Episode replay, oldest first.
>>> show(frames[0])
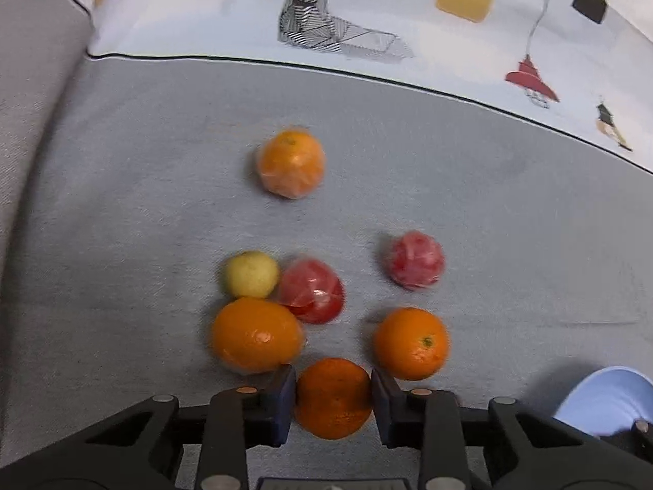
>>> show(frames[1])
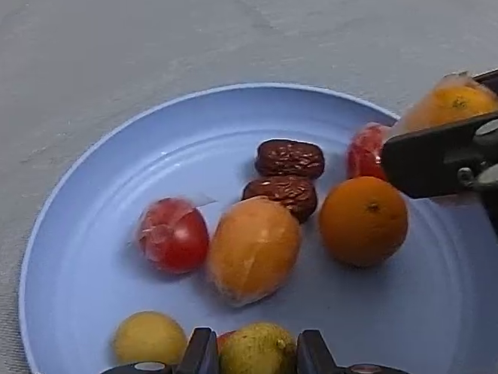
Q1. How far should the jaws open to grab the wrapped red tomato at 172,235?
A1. 2.8 cm.

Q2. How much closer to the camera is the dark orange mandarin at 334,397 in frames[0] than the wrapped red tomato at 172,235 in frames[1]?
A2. 8.6 cm.

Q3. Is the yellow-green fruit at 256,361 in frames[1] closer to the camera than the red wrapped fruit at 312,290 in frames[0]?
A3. Yes.

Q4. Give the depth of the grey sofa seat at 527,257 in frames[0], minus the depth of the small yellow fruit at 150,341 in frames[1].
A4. 5.6 cm.

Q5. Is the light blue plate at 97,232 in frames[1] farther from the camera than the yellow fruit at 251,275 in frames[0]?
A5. Yes.

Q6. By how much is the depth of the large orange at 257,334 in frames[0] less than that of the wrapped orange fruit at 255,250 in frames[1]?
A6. 4.8 cm.

